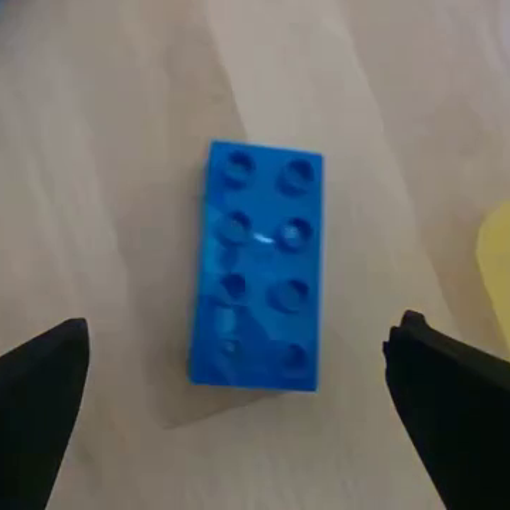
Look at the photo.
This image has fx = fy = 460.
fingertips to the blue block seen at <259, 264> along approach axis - 0.008 metres.
